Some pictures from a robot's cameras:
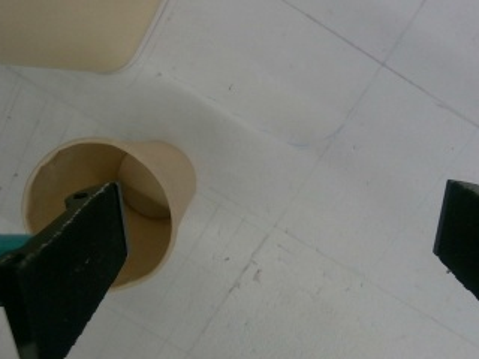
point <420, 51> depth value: 191 mm
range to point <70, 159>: 159 mm
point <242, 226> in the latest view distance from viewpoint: 224 mm
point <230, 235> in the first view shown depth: 226 mm
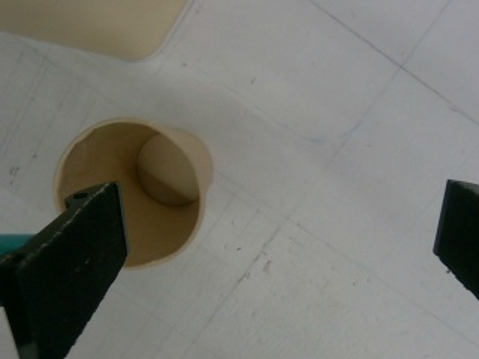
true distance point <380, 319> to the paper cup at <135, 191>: 198 mm
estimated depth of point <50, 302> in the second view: 61 mm
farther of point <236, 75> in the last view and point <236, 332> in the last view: point <236, 332> in the last view
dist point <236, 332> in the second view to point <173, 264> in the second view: 72 mm
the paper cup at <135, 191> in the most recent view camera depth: 220 mm
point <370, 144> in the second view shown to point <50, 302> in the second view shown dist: 201 mm
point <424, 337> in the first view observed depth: 228 mm
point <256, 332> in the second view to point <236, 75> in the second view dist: 189 mm
